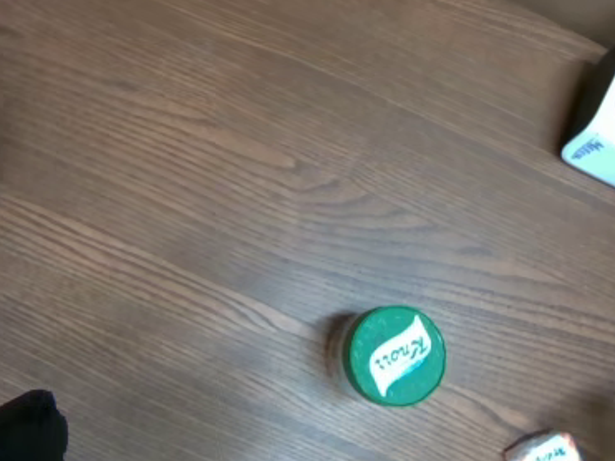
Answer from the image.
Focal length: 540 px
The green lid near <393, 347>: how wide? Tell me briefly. roughly 6.7 centimetres
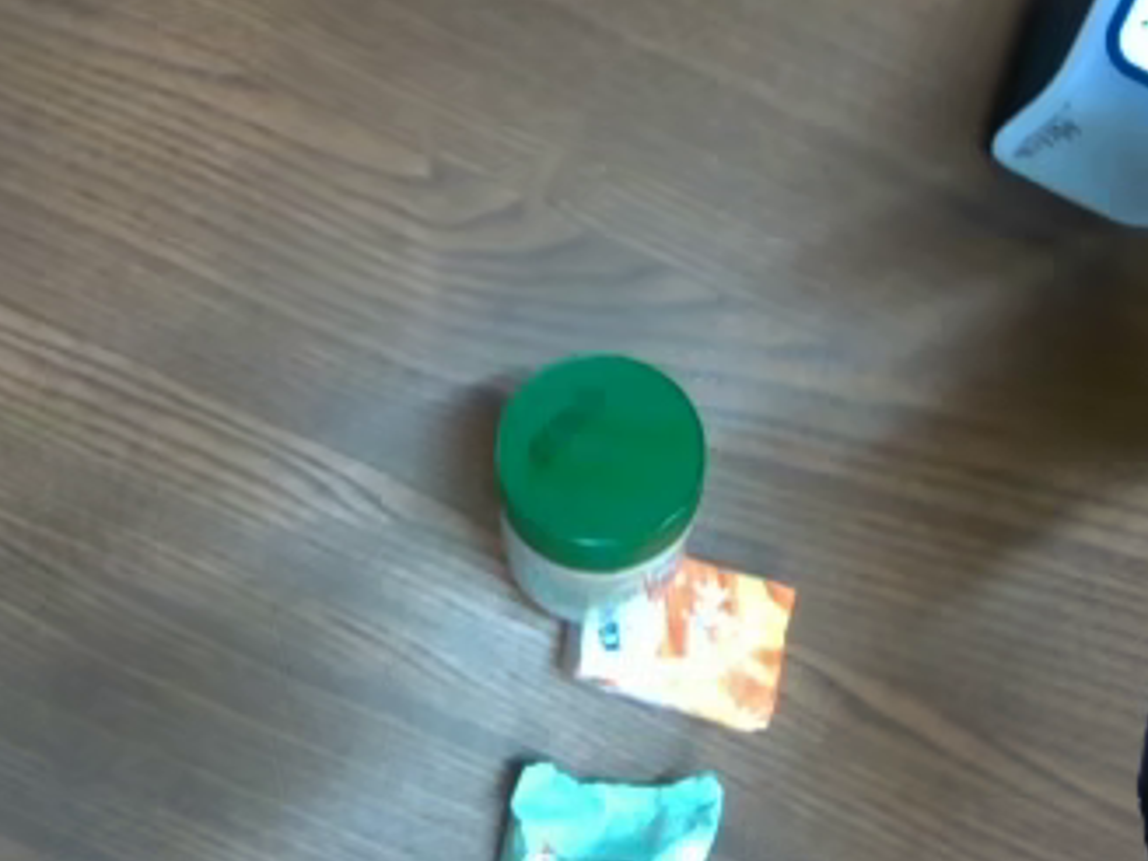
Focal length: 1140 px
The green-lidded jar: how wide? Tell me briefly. roughly 6.1 centimetres
